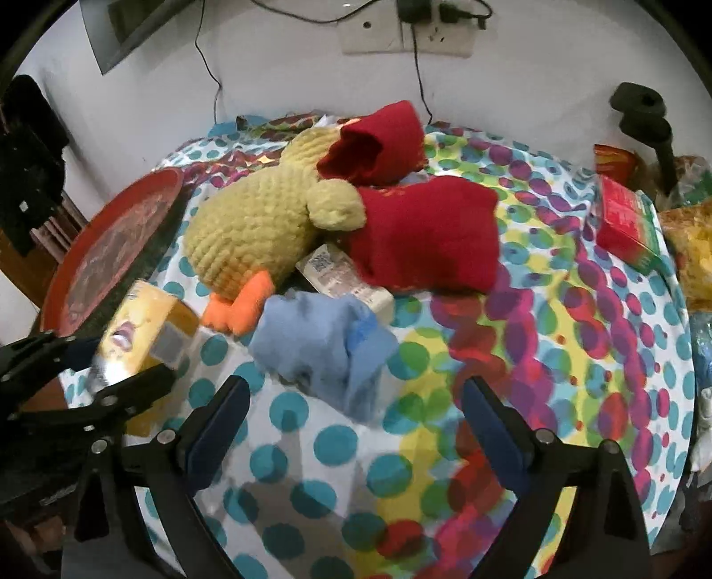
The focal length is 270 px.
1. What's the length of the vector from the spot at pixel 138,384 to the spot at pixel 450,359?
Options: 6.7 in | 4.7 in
6.7 in
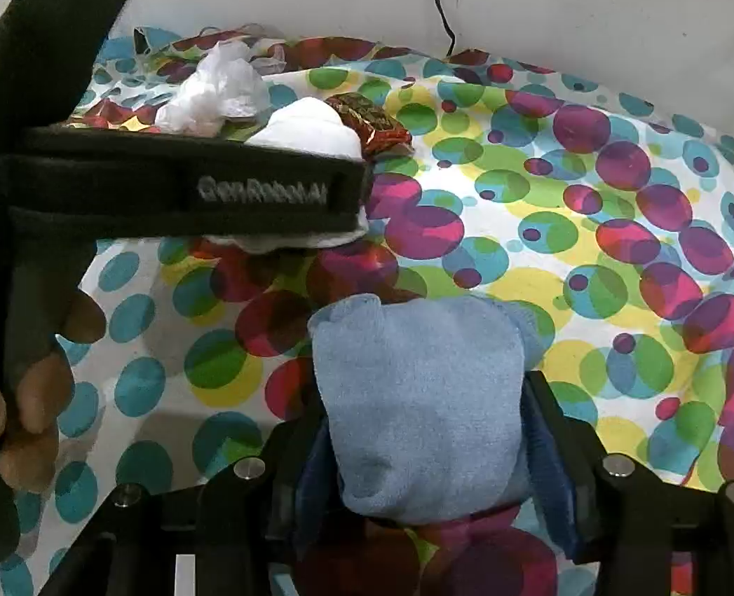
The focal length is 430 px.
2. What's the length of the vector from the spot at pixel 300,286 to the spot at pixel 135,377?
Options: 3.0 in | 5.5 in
3.0 in
